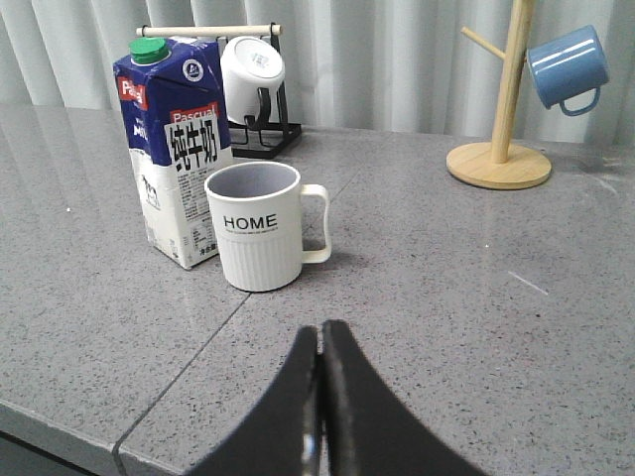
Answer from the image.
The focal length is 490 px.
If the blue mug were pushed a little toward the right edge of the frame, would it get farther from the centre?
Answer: yes
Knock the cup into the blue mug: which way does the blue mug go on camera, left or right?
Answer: right
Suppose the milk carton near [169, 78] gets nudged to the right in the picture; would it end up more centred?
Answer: yes
